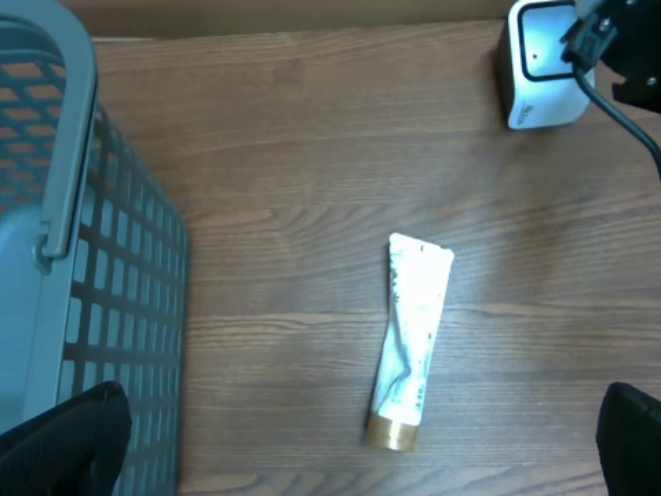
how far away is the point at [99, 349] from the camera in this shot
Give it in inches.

11.7 in

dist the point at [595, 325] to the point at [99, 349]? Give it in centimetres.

46.3 cm

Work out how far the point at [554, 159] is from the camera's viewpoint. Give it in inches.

20.2 in

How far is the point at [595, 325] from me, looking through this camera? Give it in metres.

0.460 m

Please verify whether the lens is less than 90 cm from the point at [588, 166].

yes

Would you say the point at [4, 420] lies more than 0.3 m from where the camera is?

yes

